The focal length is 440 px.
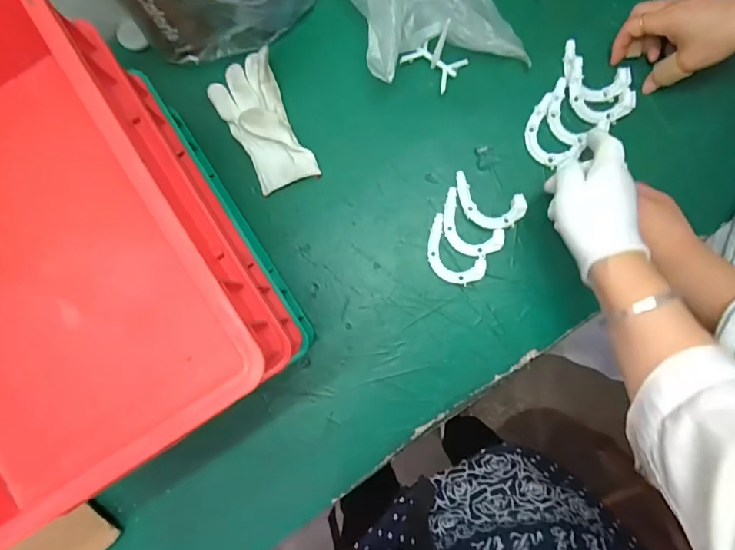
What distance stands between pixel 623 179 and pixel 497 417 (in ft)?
3.305

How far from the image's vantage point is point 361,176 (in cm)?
51.8

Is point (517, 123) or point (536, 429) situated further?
point (536, 429)

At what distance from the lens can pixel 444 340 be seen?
499 millimetres

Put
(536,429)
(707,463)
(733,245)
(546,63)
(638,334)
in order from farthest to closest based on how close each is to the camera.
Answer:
(536,429) > (546,63) > (733,245) > (638,334) > (707,463)

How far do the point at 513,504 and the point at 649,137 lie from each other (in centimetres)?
43.5

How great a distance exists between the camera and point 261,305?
351mm

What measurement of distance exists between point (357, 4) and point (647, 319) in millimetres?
441

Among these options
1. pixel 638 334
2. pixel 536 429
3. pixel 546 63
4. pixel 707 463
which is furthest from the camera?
pixel 536 429

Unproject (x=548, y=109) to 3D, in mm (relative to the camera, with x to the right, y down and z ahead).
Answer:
(204, -187, 499)

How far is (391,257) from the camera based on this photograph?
50.7 cm

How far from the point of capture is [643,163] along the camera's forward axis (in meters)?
0.527

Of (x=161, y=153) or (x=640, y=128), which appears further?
(x=640, y=128)

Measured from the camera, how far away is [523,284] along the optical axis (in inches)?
19.69

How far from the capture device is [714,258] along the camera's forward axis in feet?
1.307

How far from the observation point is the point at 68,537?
1180 millimetres

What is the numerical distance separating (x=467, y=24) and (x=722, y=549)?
18.96 inches

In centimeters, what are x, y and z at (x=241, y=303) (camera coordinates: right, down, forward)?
(-9.7, 2.2, 34.3)

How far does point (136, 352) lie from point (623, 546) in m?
0.474

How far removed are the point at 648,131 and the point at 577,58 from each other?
122mm

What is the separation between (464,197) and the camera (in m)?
0.496

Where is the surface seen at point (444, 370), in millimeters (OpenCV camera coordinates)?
(87, 108, 498)

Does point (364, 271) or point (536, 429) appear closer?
point (364, 271)
